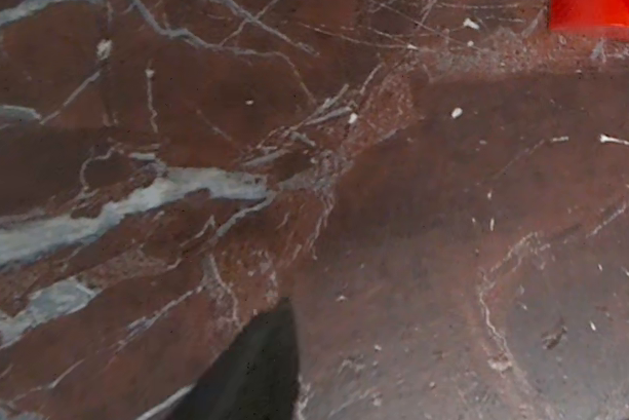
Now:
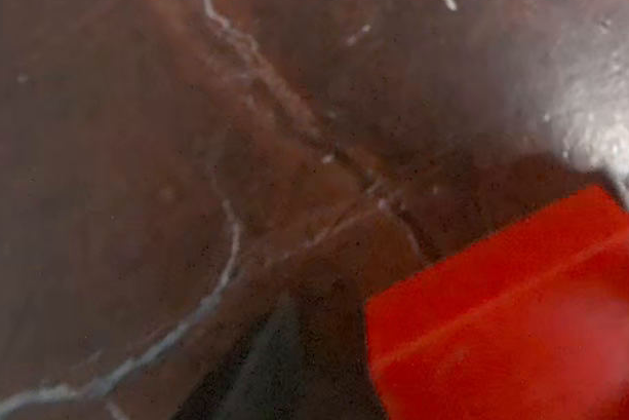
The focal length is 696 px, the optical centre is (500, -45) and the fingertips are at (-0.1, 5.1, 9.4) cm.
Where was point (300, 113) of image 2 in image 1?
[523, 382]
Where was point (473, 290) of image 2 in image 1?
out of view
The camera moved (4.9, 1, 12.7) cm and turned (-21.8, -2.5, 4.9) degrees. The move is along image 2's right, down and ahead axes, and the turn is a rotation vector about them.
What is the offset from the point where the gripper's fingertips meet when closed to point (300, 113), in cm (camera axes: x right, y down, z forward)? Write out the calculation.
In image 1: (523, 382)
Lens distortion: small
Without the rotation = (523, 382) rotated by (21.8, 2.5, -4.9) degrees = (570, 71)
Shift in x = 570 - 300 = 270 px
Pixels from centre = 570 - 500 = 70 px
Depth = (focal length * move right - pixels from centre * move ahead) / shift = (696 * 4.9 - 70 * 12.7) / 270 = (3410.4 - 889) / 270 = 2521.4 / 270 = 9.3 cm
Right of the camera = (x - centre x) * depth / focal length = (300 - 500) * 9.3 / 696 = -2.7 cm
Down from the camera = (y - centre y) * depth / focal length = (113 - (-45)) * 9.3 / 696 = 2.1 cm
Offset = (right, down, depth) - fingertips = (-2.7, 2.1, 9.3) - (-0.1, 5.1, 9.4) = (-2.6, -3.0, -0.1) cm
Between the fingers? no
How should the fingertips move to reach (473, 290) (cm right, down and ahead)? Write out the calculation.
In image 1: out of view, so can't triangulate
Estimated depth: about 9.3 cm
Right of the camera: about -0.4 cm
Down from the camera: about 4.2 cm
Offset = (right, down, depth) - fingertips = (-0.4, 4.2, 9.3) - (-0.1, 5.1, 9.4) = (-0.3, -0.9, -0.1) cm
Between the fingers? yes
